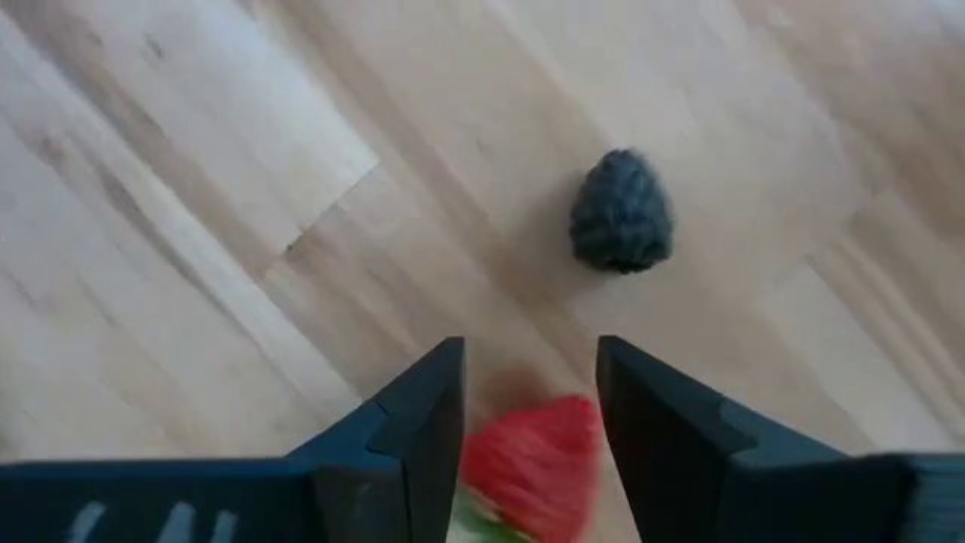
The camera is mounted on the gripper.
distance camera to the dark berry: 10 centimetres.
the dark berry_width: 2 centimetres.
